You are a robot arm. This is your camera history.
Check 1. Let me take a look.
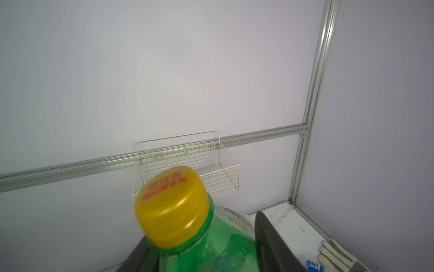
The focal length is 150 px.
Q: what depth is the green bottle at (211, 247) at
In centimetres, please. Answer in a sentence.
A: The green bottle at (211, 247) appears at a camera distance of 7.0cm.
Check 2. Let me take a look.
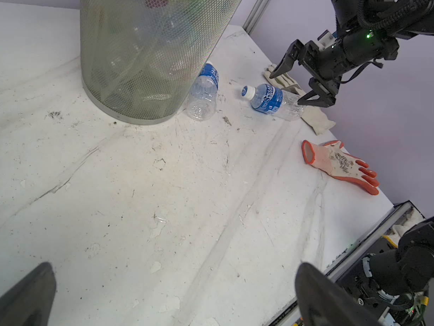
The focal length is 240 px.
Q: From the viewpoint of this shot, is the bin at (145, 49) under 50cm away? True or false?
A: true
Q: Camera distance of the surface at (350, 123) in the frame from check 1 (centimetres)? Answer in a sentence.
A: The estimated depth of the surface at (350, 123) in the frame from check 1 from the camera is 55.2cm.
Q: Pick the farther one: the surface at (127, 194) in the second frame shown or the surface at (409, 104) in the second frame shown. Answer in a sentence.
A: Depth comparison of the surface at (127, 194) in the second frame shown and the surface at (409, 104) in the second frame shown: the farther is the surface at (409, 104) in the second frame shown.
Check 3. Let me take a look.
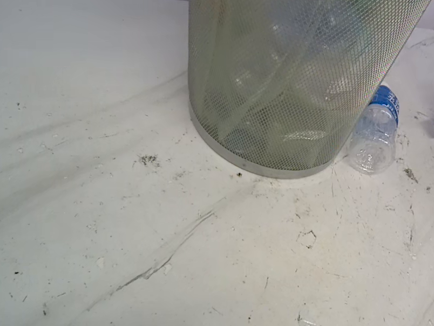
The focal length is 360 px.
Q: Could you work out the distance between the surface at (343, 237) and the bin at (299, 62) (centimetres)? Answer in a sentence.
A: Taking depth into account, the surface at (343, 237) and the bin at (299, 62) are 19.4cm apart.
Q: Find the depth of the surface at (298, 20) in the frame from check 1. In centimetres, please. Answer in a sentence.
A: Seen from the camera, the surface at (298, 20) in the frame from check 1 lies at a depth of 52.5cm.
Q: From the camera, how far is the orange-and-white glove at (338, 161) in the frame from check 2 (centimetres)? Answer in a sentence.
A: From where the picture was taken, the orange-and-white glove at (338, 161) in the frame from check 2 is about 65.3cm away.
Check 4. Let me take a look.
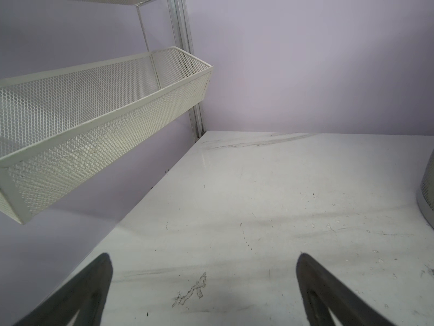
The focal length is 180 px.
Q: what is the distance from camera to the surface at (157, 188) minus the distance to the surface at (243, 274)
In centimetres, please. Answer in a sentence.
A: From the camera, the surface at (157, 188) is more distant than the surface at (243, 274) by 16.0cm.
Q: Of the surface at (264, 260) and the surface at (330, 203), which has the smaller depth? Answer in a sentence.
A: For the surface at (264, 260) versus the surface at (330, 203), closer to the camera is the surface at (264, 260).
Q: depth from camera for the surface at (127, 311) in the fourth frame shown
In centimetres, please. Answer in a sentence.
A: The distance from the camera to the surface at (127, 311) in the fourth frame shown is 20.2cm.
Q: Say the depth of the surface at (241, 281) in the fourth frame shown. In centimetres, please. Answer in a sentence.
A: Seen from the camera, the surface at (241, 281) in the fourth frame shown lies at a depth of 21.3cm.
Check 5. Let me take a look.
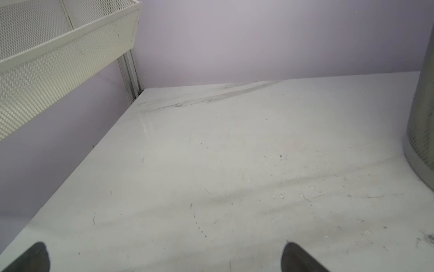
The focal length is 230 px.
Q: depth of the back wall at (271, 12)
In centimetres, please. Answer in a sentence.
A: The camera sees the back wall at (271, 12) at a depth of 45.0cm.
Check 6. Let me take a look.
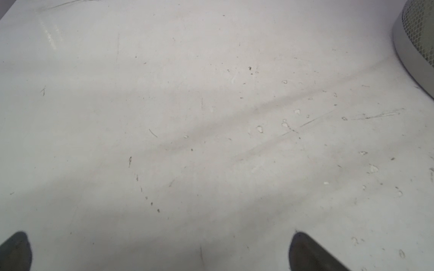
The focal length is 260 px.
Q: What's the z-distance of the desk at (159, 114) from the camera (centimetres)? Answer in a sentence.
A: As far as I can tell, the desk at (159, 114) is 20.2cm from the camera.
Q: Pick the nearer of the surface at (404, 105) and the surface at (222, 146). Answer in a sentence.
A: Weighing the surface at (404, 105) against the surface at (222, 146) for camera distance, the nearer is the surface at (222, 146).
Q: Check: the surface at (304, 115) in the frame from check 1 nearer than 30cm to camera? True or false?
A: false
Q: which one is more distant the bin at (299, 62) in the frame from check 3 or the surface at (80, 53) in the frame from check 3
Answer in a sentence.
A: Measured from the camera, the farther of the bin at (299, 62) in the frame from check 3 and the surface at (80, 53) in the frame from check 3 is the surface at (80, 53) in the frame from check 3.
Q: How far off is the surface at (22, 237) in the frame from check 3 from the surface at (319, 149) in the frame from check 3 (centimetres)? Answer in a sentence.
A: distance from the surface at (319, 149) in the frame from check 3 to the surface at (22, 237) in the frame from check 3 is roughly 29.8cm
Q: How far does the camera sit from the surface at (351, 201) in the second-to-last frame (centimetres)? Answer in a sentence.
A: The camera depth at the surface at (351, 201) in the second-to-last frame is 25.9cm.
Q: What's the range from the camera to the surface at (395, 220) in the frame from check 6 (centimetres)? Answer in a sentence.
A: The surface at (395, 220) in the frame from check 6 lies at roughly 17.3cm from the camera.
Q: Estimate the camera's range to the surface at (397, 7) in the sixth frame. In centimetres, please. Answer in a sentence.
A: The surface at (397, 7) in the sixth frame has a depth from the camera of 29.3cm.
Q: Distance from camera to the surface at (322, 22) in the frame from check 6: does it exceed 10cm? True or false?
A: true
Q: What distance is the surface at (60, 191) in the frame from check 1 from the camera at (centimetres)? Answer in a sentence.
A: The range from the camera to the surface at (60, 191) in the frame from check 1 is 43.0cm.
